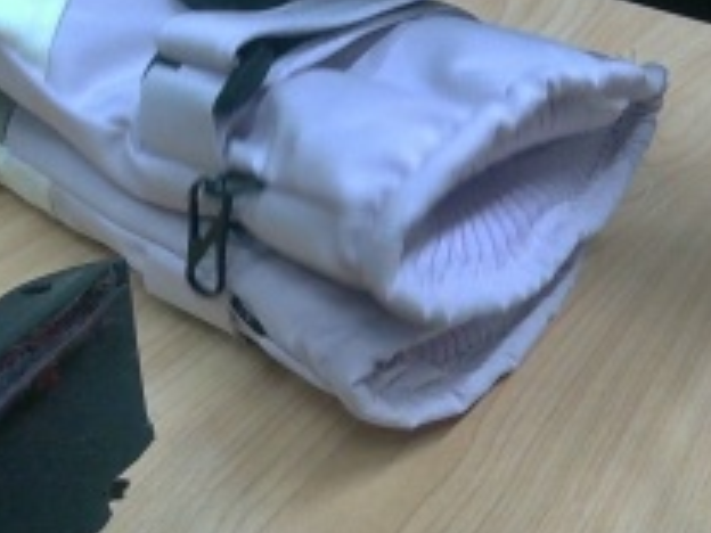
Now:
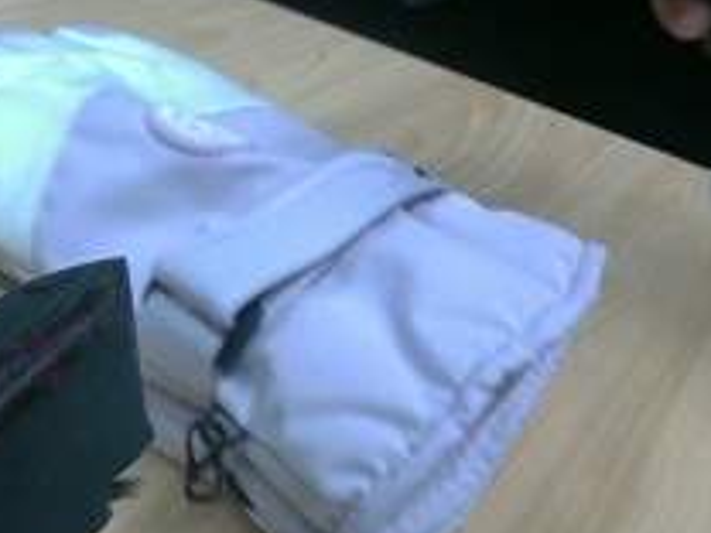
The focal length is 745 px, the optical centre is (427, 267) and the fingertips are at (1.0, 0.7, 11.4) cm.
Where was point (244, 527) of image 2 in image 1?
[261, 366]
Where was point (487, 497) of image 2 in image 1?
[539, 346]
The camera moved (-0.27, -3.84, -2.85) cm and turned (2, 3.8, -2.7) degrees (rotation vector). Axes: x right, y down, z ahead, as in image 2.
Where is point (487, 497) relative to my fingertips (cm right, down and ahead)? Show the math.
In image 1: (539, 346)
Lens distortion: small
With the camera's turn undone = (539, 346) rotated by (-2, -3.8, 2.7) degrees = (485, 376)
Shift in y = 376 - 497 = -121 px
Pixels from centre = 376 - 267 = 109 px
Depth = (focal length * move down - pixels from centre * move ahead) / shift = (745 * (-3.84) - 109 * (-2.85)) / (-121) = (-2860.8 - (-310.65)) / (-121) = -2550.15 / (-121) = 21.1 cm
Right of the camera = (x - centre x) * depth / focal length = (487 - 427) * 21.1 / 745 = 1.7 cm
Down from the camera = (y - centre y) * depth / focal length = (497 - 267) * 21.1 / 745 = 6.5 cm
Offset = (right, down, depth) - fingertips = (1.7, 6.5, 21.1) - (1.0, 0.7, 11.4) = (0.7, 5.8, 9.7) cm
Between the fingers? no
